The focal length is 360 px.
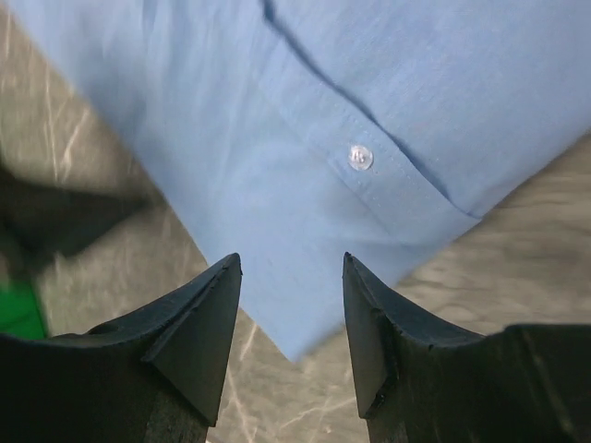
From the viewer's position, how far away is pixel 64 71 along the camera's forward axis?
321 millimetres

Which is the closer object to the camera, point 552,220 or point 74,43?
point 552,220

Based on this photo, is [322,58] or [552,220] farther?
[322,58]

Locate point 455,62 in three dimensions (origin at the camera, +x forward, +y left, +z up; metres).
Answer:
(0.158, -0.067, 0.069)

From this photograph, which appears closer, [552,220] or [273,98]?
[552,220]

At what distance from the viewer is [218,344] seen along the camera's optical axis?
4.43 inches

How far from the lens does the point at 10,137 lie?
0.418 metres

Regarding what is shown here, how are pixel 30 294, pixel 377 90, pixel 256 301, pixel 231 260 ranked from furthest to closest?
pixel 30 294, pixel 256 301, pixel 377 90, pixel 231 260

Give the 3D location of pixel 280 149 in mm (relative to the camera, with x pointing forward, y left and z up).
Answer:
(213, 13, 41)

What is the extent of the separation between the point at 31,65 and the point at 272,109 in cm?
30.0

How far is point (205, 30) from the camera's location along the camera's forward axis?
21.7 centimetres

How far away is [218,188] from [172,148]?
52mm

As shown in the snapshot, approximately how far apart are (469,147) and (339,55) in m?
0.078

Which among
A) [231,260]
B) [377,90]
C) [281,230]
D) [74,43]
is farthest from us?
[74,43]

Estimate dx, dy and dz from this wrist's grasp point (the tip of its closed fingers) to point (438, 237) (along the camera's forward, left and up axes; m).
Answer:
(0.030, -0.072, 0.010)

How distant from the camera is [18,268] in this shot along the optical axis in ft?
0.671

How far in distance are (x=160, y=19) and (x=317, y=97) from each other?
0.127 metres

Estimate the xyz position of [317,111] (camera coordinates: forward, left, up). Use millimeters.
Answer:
(193, -8, 58)

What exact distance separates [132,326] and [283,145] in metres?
0.152

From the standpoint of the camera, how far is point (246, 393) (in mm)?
299

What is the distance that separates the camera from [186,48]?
229 millimetres

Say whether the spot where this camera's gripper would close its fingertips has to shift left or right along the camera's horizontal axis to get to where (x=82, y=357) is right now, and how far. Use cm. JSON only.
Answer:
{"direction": "left", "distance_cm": 2.2}

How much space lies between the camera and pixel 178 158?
26.8cm

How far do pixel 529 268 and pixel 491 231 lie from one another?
0.023 m

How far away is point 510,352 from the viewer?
0.113 feet

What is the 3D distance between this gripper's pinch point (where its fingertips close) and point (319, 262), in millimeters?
74

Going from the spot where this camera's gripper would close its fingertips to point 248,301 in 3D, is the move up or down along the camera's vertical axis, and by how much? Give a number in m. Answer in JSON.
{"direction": "down", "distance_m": 0.042}
